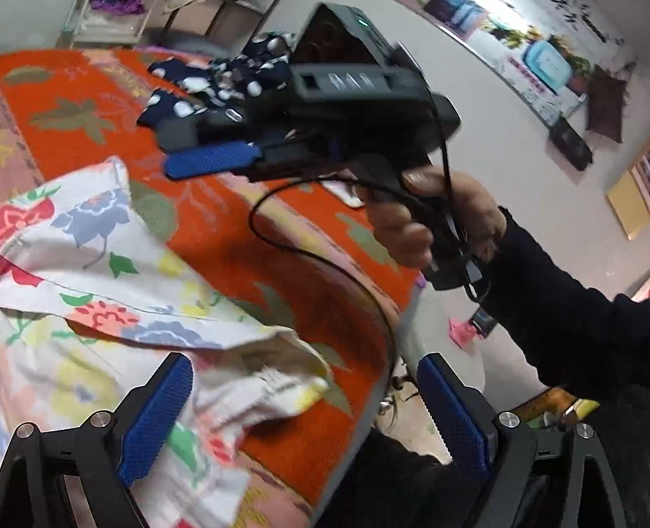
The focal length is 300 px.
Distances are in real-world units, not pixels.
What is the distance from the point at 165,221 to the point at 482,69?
1.301 m

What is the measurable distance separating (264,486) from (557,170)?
1.423 m

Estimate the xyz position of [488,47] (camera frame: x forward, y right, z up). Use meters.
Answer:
(0.883, 0.688, 0.888)

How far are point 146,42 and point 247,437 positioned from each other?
1.418 metres

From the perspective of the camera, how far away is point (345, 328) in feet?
0.876

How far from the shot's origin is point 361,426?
0.683 ft

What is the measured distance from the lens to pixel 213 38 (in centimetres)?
126.5

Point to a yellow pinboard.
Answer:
(644, 181)

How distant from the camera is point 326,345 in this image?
9.48 inches

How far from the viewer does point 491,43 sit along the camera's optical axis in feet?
2.853

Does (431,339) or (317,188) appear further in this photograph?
(431,339)

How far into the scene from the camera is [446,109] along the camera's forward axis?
17.0 cm

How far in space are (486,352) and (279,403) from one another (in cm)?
158.3

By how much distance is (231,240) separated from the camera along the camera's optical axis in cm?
25.8

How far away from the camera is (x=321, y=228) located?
0.353 meters

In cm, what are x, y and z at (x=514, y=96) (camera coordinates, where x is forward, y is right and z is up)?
(93.1, 78.7, 68.5)

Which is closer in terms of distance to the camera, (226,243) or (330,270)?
(226,243)

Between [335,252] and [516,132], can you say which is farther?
[516,132]
